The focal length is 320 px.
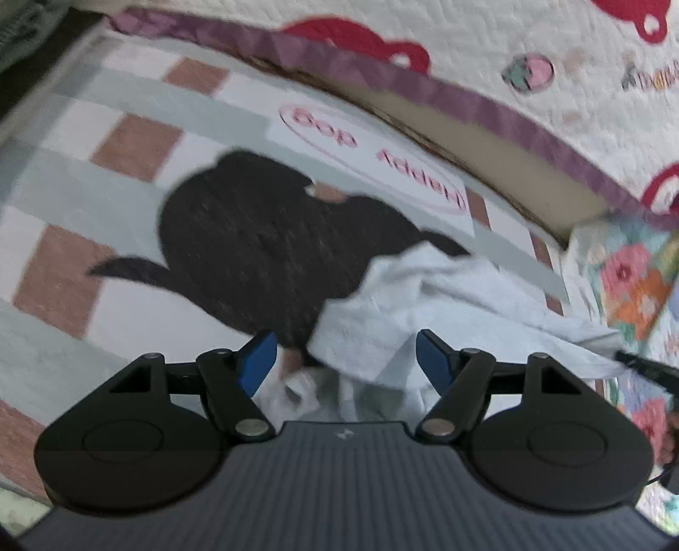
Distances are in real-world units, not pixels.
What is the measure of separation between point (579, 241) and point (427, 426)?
2.224 ft

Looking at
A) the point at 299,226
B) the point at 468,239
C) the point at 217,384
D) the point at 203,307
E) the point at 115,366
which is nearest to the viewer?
the point at 217,384

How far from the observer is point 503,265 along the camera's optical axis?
41.4cm

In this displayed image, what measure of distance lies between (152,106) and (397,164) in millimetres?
290

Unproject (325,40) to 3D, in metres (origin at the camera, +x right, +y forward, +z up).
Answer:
(-0.024, 0.326, 0.297)

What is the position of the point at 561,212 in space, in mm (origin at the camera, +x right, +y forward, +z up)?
(402, 486, 116)

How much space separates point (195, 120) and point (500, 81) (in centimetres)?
37.8

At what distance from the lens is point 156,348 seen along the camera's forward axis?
168 millimetres

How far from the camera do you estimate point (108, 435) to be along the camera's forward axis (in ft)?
0.162

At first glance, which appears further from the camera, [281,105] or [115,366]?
[281,105]

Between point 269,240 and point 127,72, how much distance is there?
258mm

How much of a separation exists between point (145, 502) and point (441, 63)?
46.2cm

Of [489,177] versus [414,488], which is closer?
[414,488]

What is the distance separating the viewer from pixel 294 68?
358 millimetres

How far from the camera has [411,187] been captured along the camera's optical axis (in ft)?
1.221

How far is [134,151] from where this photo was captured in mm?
209

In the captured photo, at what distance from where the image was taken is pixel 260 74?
12.93 inches

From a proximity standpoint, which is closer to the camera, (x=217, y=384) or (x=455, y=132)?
(x=217, y=384)

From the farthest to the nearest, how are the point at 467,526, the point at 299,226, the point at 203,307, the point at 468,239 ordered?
1. the point at 468,239
2. the point at 299,226
3. the point at 203,307
4. the point at 467,526

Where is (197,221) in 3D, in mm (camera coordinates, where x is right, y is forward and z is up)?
(-109, 217, 39)

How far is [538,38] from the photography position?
0.269 metres

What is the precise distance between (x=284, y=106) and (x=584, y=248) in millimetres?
644

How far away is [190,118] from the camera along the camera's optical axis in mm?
249
